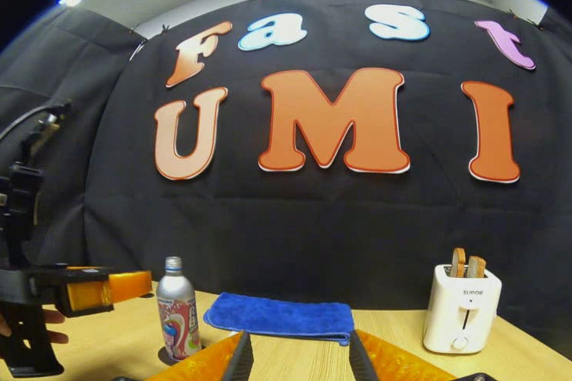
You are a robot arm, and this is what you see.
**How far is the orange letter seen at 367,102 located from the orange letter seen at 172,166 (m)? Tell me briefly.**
Somewhere around 0.592 m.

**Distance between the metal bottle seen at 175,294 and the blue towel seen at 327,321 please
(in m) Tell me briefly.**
~0.336 m

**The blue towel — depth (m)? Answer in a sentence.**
It's about 0.509 m away.

